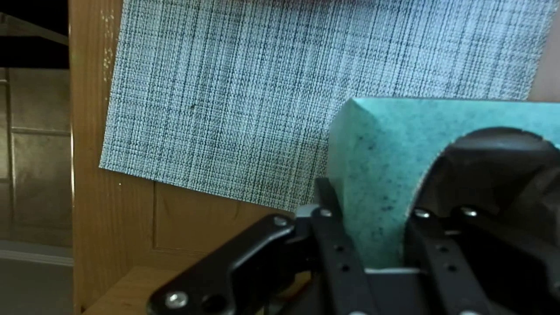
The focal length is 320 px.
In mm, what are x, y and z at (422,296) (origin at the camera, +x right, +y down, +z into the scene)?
(37, 36, 84)

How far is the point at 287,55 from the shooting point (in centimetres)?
25.7

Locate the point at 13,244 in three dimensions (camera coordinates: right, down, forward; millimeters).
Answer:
(-901, 285, 1078)

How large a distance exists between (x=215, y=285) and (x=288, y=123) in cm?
18.8

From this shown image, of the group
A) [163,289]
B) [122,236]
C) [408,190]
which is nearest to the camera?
[163,289]

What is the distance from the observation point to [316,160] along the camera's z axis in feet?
0.87

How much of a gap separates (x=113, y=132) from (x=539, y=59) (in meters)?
0.34

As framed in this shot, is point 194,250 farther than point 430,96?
Yes

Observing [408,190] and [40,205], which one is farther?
[40,205]

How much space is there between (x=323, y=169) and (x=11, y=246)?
1266mm

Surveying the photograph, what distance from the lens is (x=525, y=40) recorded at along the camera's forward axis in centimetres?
23.7

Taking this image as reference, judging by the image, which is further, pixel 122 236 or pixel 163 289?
pixel 122 236

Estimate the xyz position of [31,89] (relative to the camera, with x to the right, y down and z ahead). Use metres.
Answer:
(-0.785, -0.222, 1.006)

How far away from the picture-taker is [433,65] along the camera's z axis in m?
0.25

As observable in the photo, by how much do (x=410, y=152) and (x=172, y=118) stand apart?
8.36 inches

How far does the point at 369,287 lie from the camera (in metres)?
0.08

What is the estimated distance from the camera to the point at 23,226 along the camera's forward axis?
3.535ft

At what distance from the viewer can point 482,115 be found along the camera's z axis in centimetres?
12.2

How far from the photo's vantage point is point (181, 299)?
0.08 meters

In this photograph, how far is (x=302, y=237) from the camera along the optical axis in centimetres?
12.0

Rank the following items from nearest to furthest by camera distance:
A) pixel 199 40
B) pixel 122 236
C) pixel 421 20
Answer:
pixel 421 20, pixel 199 40, pixel 122 236

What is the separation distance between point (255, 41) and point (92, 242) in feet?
0.77

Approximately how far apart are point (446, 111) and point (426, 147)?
16mm
